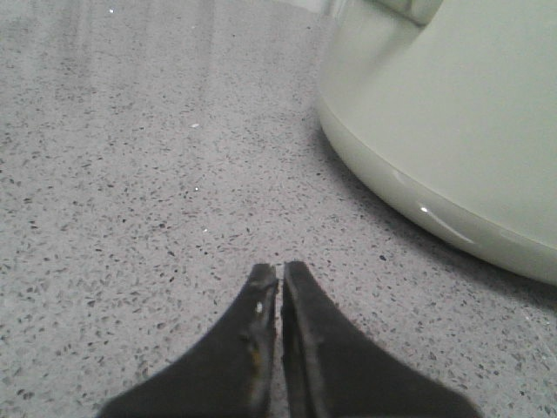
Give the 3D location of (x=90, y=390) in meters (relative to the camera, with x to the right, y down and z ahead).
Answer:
(-0.055, 0.058, 0.127)

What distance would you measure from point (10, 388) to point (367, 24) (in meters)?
0.198

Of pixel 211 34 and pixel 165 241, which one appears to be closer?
pixel 165 241

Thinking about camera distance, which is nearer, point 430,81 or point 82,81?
point 430,81

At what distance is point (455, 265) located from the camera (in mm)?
217

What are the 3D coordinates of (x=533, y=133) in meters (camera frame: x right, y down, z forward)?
(0.093, -0.021, 0.159)

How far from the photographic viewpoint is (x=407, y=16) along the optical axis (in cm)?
17.9

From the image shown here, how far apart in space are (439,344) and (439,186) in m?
0.065

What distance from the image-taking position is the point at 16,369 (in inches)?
4.96

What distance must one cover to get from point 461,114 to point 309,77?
0.763ft

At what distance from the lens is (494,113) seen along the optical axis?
0.164 metres

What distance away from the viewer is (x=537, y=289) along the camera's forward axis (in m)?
0.218

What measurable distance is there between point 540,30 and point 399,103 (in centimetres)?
5.8

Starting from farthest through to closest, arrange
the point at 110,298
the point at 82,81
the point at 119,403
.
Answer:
the point at 82,81 > the point at 110,298 > the point at 119,403

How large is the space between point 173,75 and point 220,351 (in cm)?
27.6

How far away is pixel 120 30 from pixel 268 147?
7.53 inches

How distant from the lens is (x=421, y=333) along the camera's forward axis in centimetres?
17.6

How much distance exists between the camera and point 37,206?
7.04 inches

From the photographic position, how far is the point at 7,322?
0.448 ft

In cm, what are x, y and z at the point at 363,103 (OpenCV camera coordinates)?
(4.1, -4.3, 21.1)

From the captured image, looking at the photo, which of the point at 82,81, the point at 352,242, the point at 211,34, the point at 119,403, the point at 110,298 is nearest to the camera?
the point at 119,403

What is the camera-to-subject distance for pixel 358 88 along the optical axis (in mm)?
213

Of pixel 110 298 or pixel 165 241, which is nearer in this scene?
pixel 110 298
